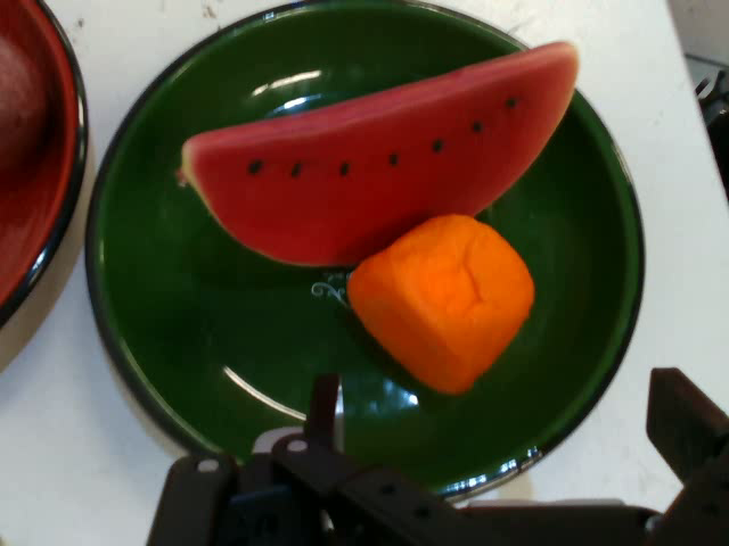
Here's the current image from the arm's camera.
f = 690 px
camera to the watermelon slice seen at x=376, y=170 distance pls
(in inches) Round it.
Looks like 10in.
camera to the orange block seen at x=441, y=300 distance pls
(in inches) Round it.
Looks like 10in.
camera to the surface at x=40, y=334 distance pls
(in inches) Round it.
Looks like 11in.
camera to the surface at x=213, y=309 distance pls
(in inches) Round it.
Looks like 12in.
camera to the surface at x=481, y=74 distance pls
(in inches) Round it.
Looks like 10in.
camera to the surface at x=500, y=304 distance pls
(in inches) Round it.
Looks like 10in.
